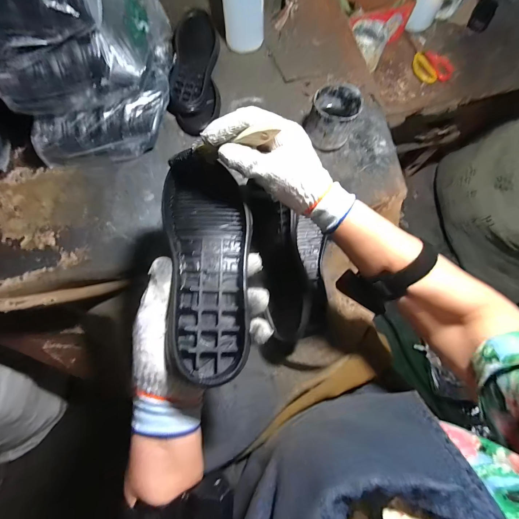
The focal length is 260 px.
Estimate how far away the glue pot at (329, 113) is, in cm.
53.2
